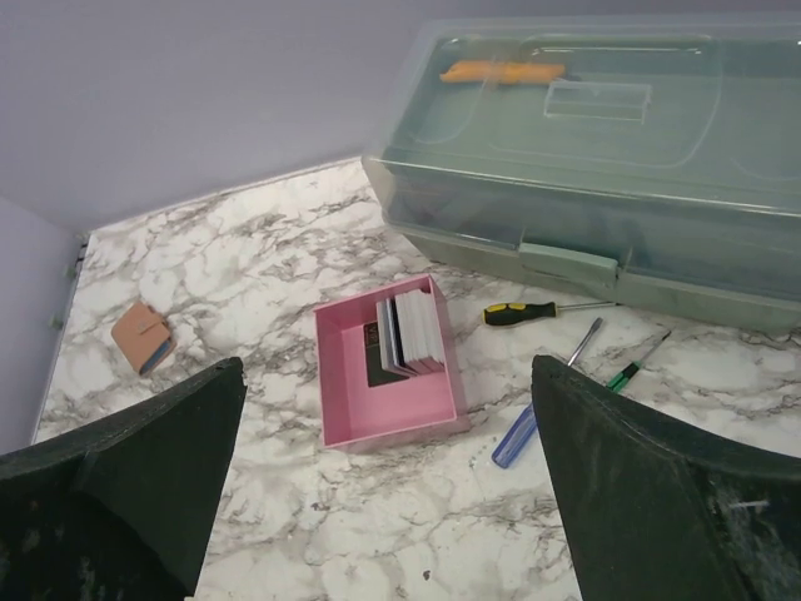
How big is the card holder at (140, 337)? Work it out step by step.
Real size ≈ 8.5 cm
Opposite edges: (124, 356), (163, 317)
Size in the image = √((163 − 124)² + (356 − 317)²) = 55 px
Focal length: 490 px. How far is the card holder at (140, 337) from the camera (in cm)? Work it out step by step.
Depth = focal length × real size / size in the image = 490 × 8.5 / 55 = 75.7 cm
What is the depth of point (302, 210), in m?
0.762
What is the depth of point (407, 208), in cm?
53.5
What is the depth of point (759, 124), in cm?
35.0
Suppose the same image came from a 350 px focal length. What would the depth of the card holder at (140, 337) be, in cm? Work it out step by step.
Depth = focal length × real size / size in the image = 350 × 8.5 / 55 = 54.1 cm
